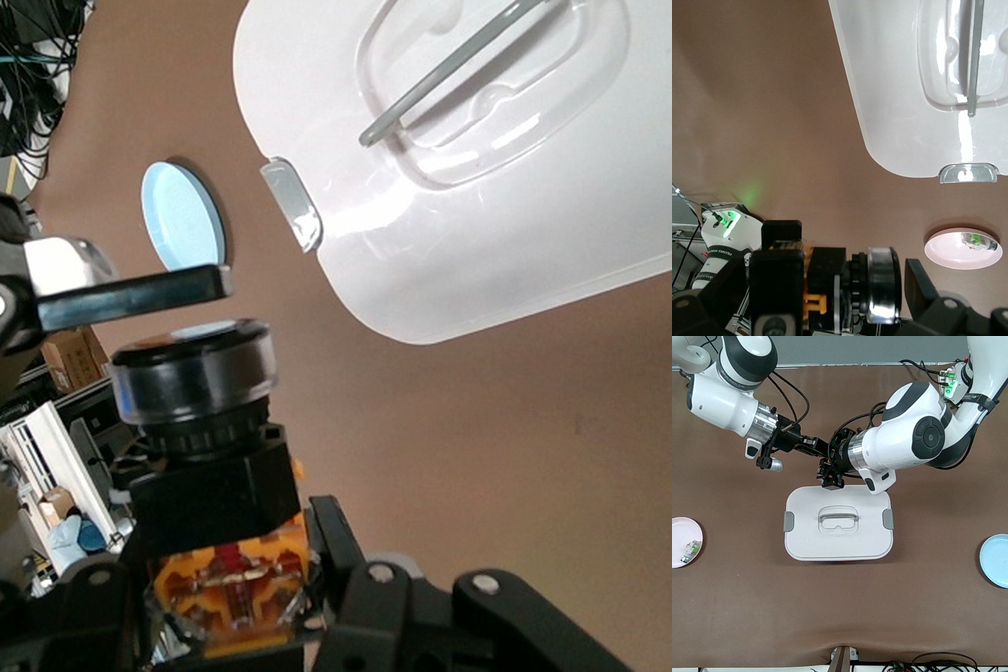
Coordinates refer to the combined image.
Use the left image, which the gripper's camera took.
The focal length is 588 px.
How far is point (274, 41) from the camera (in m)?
0.34
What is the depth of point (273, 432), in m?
0.14
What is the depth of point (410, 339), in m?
0.36
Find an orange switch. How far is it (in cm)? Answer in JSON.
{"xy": [235, 584], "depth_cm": 11.7}
